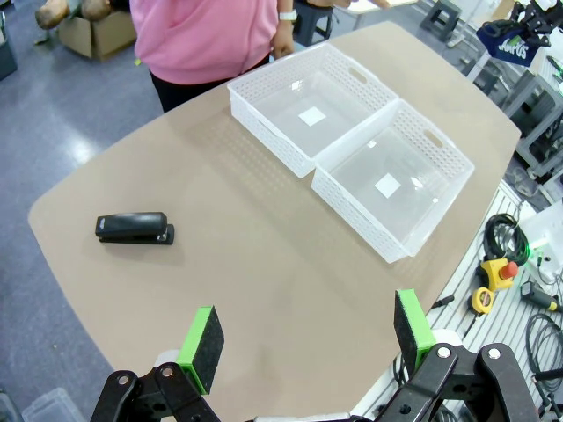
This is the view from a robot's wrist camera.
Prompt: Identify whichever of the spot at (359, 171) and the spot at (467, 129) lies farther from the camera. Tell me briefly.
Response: The farther one is the spot at (467, 129).

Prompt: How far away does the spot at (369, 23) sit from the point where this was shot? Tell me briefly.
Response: Roughly 261.8 cm.

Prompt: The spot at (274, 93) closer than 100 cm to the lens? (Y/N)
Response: Y

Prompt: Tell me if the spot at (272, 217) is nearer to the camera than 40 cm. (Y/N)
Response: N

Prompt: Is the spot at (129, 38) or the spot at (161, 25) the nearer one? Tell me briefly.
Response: The closer one is the spot at (161, 25).

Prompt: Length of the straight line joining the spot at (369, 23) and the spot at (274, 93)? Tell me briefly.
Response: I'd say 268.0 cm.

